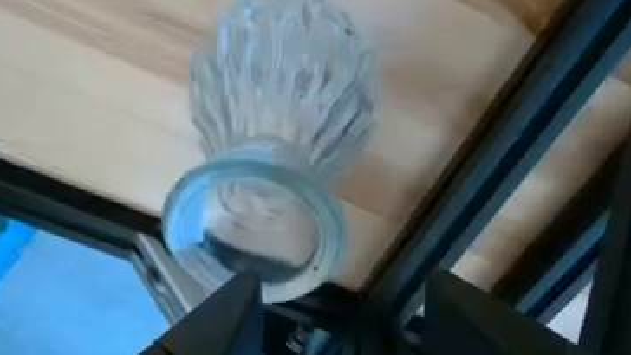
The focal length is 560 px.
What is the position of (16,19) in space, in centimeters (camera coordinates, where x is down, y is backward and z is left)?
(-5.8, -20.5, 11.1)

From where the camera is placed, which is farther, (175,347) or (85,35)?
(85,35)

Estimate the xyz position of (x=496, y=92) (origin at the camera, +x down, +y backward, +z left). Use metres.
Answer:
(-0.032, -0.215, -0.068)

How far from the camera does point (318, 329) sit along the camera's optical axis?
26.9 centimetres

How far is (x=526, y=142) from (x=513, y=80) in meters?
0.02

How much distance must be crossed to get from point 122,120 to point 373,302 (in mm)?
136

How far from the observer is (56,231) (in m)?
0.25

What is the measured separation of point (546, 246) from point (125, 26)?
0.633ft

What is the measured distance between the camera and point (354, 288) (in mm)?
269

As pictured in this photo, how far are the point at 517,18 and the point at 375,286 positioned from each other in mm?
128

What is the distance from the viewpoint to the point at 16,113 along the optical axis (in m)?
0.23

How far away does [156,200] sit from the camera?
24.6 centimetres

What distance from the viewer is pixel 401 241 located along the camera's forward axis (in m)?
0.25

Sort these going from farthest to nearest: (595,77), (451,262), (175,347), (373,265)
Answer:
1. (373,265)
2. (451,262)
3. (595,77)
4. (175,347)

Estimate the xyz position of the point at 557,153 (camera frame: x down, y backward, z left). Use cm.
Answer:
(-1.0, -22.7, -9.6)

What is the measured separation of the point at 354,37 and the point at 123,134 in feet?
0.33

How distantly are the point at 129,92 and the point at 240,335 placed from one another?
167 millimetres

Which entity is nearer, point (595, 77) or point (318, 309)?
point (595, 77)

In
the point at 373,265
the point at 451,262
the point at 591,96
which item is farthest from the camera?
the point at 373,265

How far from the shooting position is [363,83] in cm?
20.2

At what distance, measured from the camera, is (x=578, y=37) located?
0.19 metres

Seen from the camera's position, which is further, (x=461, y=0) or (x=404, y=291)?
(x=404, y=291)

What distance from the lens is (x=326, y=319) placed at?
0.879 feet
